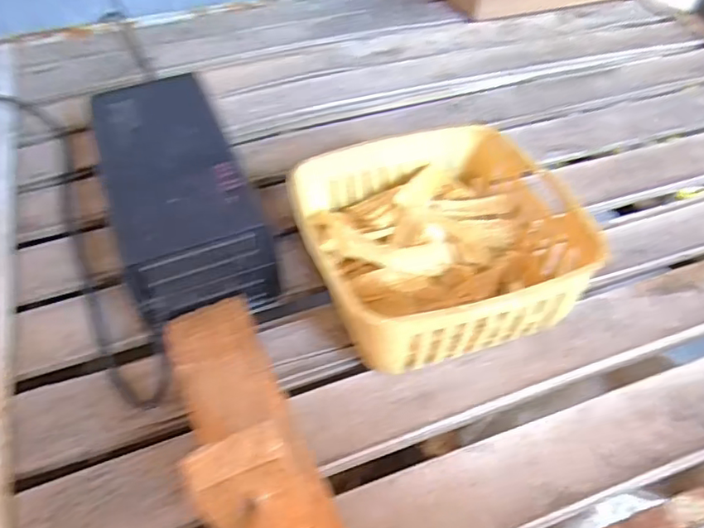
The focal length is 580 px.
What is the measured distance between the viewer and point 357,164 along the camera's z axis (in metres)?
0.474

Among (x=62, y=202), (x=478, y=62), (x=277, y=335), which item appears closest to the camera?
(x=277, y=335)

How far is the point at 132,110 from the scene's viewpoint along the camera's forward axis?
0.475 m

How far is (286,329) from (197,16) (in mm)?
531

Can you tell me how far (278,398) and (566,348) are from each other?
210 mm

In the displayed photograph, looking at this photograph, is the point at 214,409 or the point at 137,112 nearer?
the point at 214,409

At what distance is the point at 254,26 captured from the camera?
758 millimetres

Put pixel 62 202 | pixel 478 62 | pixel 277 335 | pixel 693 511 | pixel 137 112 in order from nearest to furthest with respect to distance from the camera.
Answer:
pixel 693 511 < pixel 277 335 < pixel 137 112 < pixel 62 202 < pixel 478 62

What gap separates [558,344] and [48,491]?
0.356m

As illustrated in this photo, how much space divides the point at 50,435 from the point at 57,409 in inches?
0.75

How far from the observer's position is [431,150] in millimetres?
487

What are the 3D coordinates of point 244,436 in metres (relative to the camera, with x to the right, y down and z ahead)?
(-0.047, 0.075, 0.252)

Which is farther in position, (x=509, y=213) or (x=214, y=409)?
(x=509, y=213)

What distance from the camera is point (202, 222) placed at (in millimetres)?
395

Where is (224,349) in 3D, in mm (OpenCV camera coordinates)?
(-87, 59, 398)

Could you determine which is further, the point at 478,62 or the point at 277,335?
the point at 478,62

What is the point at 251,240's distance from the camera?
0.400m

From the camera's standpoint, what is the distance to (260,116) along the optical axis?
1.959 ft

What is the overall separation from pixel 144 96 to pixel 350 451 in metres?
0.338

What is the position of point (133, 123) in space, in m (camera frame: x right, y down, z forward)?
(-0.175, -0.112, 0.463)

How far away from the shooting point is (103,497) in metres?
0.360

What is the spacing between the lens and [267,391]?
0.379 m

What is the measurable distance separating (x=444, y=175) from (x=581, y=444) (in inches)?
9.24
